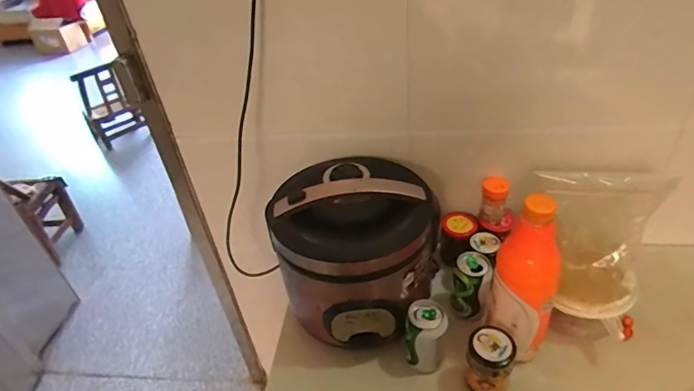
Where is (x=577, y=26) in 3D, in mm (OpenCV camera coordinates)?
(1197, -881, 2338)

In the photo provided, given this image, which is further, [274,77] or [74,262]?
[74,262]

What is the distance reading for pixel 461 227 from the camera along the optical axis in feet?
2.743

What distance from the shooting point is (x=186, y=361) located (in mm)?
1392

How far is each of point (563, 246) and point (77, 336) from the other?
4.823 ft

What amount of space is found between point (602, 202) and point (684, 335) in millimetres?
272

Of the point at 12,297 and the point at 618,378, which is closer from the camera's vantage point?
the point at 618,378

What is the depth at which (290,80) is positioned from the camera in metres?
0.788

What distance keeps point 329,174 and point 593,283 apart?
1.433 feet

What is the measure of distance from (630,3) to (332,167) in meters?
2.124

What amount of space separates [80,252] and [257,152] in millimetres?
1292

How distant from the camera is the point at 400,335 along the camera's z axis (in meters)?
0.730

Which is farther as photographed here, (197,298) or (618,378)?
(197,298)

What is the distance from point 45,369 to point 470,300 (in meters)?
1.342

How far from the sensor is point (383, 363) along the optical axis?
0.725m

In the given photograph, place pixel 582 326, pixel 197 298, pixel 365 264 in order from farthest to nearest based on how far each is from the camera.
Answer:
pixel 197 298
pixel 582 326
pixel 365 264

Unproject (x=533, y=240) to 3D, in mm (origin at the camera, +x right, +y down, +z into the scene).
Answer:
(243, 59, 584)

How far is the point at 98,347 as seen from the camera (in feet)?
4.674

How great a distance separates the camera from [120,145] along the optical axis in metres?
2.289

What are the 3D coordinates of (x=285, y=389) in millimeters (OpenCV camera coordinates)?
(-95, 301, 699)

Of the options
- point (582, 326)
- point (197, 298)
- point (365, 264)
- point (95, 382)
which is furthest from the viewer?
point (197, 298)

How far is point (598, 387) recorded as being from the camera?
0.667m

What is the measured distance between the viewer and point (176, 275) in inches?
66.46
